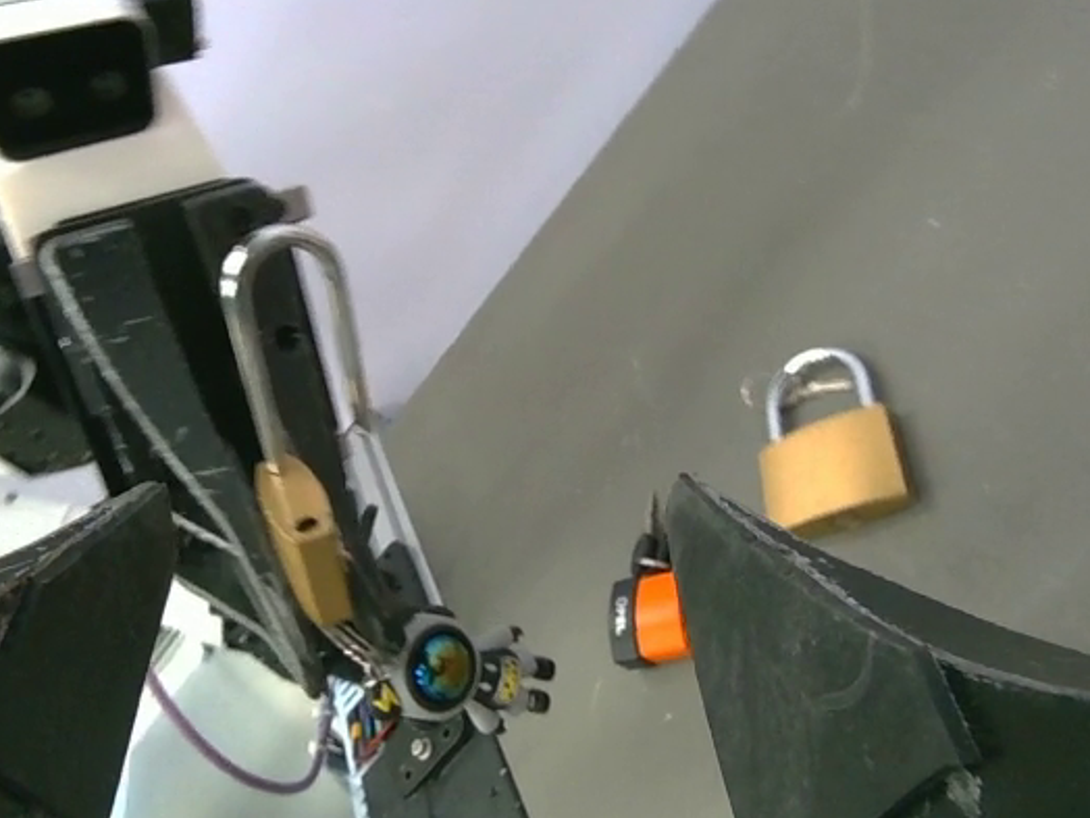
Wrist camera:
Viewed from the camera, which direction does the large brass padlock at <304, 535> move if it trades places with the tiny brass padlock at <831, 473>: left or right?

right

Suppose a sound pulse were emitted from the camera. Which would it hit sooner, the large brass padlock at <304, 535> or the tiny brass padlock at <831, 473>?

the large brass padlock

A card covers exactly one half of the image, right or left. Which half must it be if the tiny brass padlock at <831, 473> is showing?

left

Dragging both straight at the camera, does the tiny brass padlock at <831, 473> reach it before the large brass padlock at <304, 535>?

no

